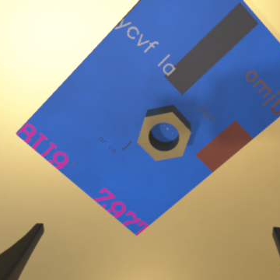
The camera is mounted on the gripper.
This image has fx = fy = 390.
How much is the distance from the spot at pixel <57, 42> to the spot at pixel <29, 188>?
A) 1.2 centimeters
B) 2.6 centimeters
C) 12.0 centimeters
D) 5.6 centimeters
C) 12.0 centimeters
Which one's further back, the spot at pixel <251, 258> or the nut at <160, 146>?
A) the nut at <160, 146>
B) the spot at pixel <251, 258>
B) the spot at pixel <251, 258>
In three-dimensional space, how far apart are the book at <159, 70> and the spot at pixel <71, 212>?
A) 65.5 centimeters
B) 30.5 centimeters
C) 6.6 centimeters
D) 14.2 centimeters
D) 14.2 centimeters
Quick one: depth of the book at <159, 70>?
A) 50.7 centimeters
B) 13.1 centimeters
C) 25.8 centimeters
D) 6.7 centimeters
C) 25.8 centimeters
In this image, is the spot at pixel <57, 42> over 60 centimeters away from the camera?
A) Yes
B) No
B) No
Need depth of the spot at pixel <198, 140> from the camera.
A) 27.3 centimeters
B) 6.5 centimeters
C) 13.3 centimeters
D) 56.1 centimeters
A) 27.3 centimeters
